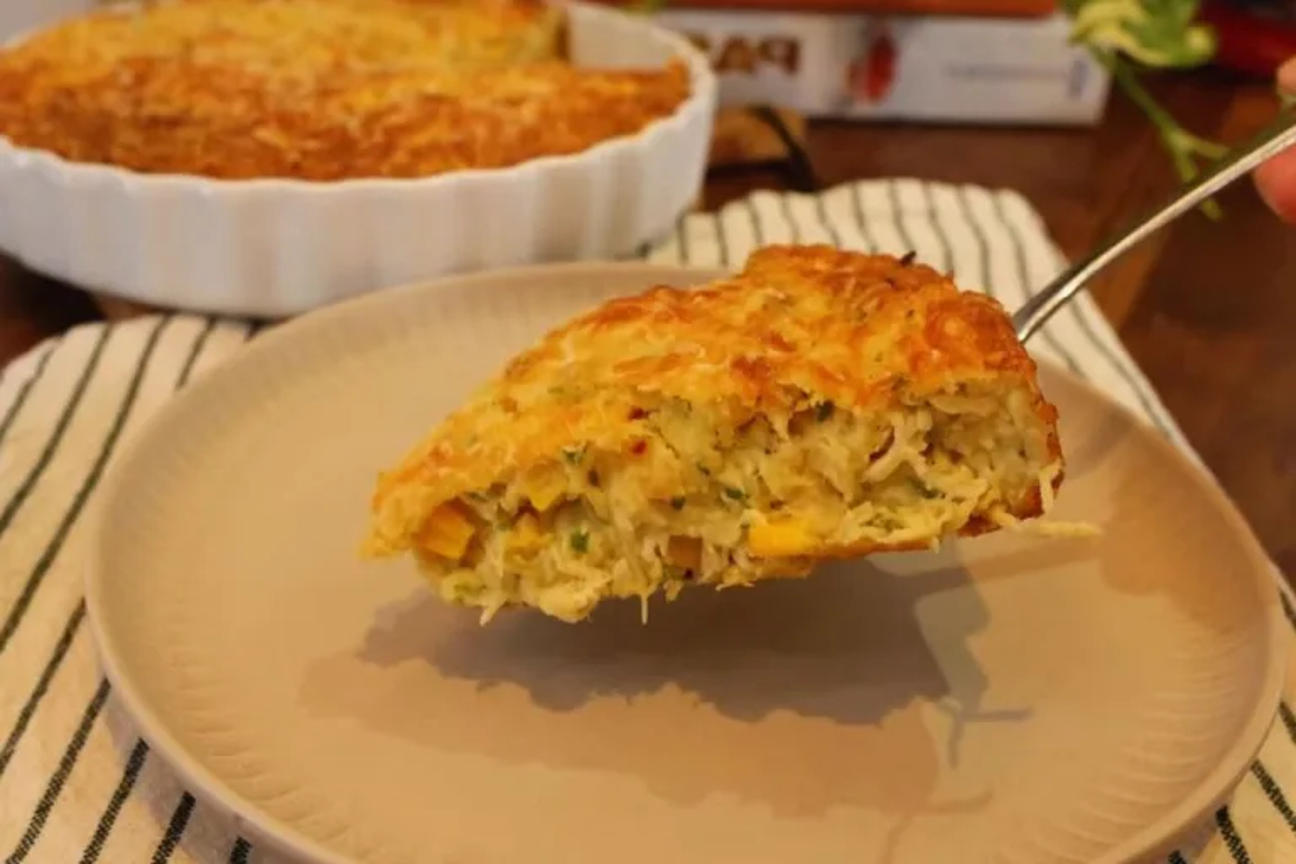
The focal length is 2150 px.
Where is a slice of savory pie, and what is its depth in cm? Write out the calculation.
Pixel: (729, 439)
Edge pixels: (375, 515), (1033, 373)
Span in pixels = sqrt((1033 - 375)**2 + (515 - 373)**2) = 673 px
Physical span ~ 12.0 cm
Depth = focal length * physical span / span in pixels = 2150 * 12.0 / 673 = 38.3 cm
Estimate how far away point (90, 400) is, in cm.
50.1
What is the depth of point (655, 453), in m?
0.378
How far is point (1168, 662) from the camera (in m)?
0.411
